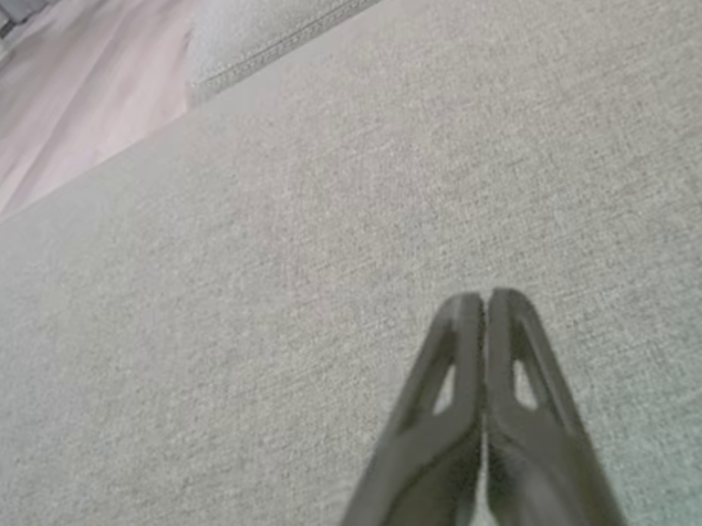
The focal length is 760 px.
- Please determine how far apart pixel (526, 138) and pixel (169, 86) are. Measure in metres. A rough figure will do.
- 1.77 metres
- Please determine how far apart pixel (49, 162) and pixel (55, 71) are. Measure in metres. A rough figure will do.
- 0.88 metres
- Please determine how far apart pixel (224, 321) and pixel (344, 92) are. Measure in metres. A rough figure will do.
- 0.12 metres
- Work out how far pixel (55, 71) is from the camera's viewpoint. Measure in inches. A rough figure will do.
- 106 inches
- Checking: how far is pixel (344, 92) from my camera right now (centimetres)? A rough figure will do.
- 30 centimetres
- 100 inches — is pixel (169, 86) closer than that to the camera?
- yes
